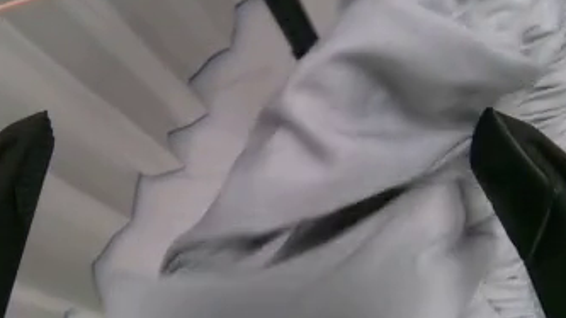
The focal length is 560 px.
Ranking the spot at [89, 102] and the spot at [7, 21] by depth, the farther comes out as the spot at [89, 102].
Out of the spot at [92, 63] and the spot at [104, 276], the one further from the camera is the spot at [104, 276].
From the lens, the spot at [36, 53] is about one hundred three centimetres away.
Measured from the camera, the spot at [102, 19] is one hundred fifteen centimetres away.
The real-world distance between the spot at [102, 19] and the spot at [271, 62] is approximately fifty-two centimetres.
Measured from the camera, the spot at [271, 62] is one hundred fifty-two centimetres away.
